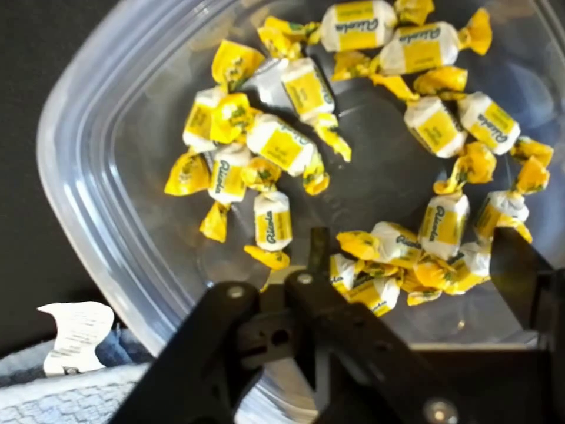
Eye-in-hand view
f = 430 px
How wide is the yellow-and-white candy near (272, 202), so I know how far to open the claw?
Close to 1.4 centimetres.
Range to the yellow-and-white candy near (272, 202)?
17.4 centimetres, roughly.
